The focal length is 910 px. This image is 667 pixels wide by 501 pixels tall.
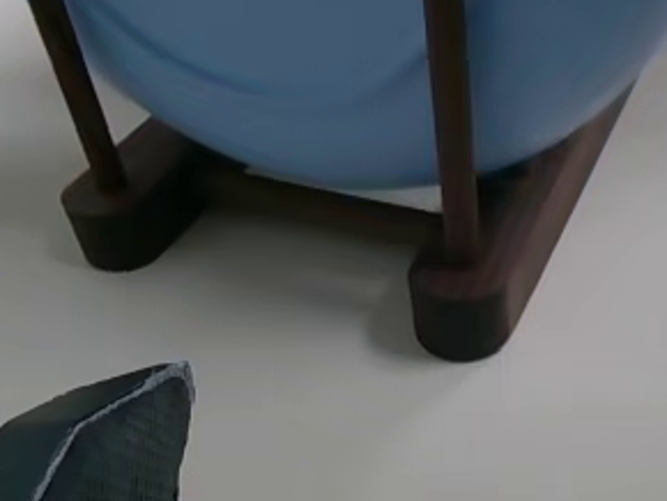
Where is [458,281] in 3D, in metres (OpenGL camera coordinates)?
(0.028, -0.007, -0.199)

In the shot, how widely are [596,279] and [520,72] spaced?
0.059m

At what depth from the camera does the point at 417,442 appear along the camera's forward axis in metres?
0.189

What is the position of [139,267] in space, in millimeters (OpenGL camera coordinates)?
(-51, -5, -250)

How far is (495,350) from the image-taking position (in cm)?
20.4

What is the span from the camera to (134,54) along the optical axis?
0.231 meters

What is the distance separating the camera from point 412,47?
7.54 inches

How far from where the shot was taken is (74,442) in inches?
2.97

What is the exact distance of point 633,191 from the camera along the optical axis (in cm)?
24.3

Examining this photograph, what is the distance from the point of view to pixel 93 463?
0.255 feet

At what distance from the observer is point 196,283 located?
24.2 cm

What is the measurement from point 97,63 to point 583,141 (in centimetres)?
12.8

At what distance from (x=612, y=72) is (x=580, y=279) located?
5.1 cm

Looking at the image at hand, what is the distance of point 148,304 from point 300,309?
0.040 metres

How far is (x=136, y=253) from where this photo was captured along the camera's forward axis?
0.248 metres

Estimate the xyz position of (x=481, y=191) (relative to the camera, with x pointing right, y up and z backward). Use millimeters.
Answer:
(37, 15, -225)
